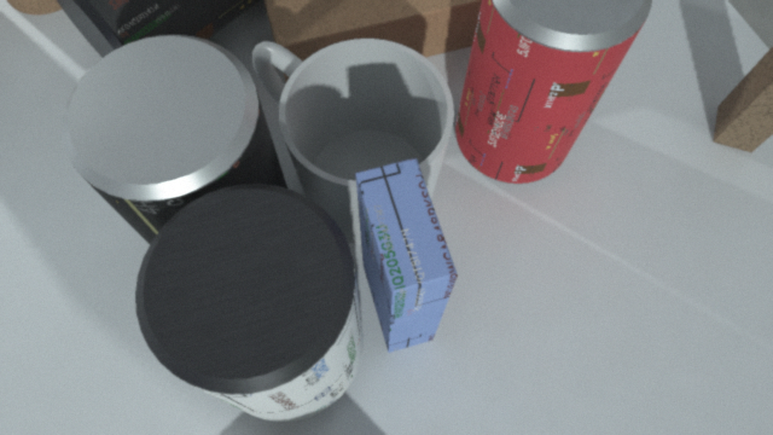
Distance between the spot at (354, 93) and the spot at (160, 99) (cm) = 11.2 centimetres
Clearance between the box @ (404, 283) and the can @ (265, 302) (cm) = 0.9 centimetres
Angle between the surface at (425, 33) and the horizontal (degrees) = 90°
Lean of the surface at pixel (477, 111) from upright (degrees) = 0°
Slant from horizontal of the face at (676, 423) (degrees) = 0°
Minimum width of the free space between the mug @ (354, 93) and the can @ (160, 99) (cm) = 0.4 centimetres
